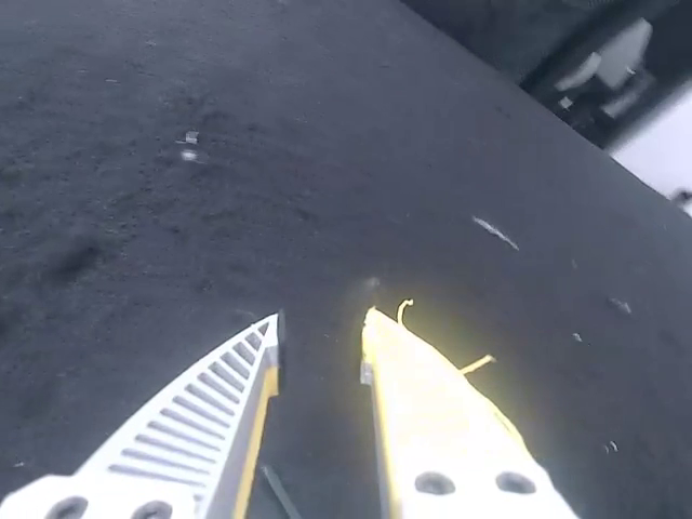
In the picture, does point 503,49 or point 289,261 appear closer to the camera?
point 289,261

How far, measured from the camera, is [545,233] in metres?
0.321

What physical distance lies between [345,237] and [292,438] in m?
0.104

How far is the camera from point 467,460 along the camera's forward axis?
0.076m

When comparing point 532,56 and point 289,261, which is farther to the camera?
point 532,56

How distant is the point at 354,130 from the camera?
0.982ft

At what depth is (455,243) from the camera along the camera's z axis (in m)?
0.285

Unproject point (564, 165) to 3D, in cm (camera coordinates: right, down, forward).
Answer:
(17.3, -6.4, 37.0)

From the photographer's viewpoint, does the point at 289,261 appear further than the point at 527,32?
No

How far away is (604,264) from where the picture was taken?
0.328 meters

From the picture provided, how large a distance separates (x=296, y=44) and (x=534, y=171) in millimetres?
186

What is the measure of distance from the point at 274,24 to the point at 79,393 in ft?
0.822

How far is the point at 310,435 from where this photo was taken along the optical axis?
19.8 cm

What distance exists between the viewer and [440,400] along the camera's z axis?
8.9 cm

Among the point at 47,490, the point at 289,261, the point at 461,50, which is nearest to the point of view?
the point at 47,490

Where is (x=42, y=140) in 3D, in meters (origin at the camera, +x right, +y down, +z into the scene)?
(-0.127, -0.049, 0.216)

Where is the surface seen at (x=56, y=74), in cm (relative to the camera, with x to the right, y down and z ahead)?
(-13.2, -8.5, 23.6)

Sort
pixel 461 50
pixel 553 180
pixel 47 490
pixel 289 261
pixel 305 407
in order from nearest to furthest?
pixel 47 490 → pixel 305 407 → pixel 289 261 → pixel 553 180 → pixel 461 50

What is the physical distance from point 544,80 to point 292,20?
0.437 m

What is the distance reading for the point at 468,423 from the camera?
84 mm

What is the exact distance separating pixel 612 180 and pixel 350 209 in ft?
0.786

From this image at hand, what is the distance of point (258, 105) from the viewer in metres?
0.278

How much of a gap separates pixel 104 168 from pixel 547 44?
55.0cm
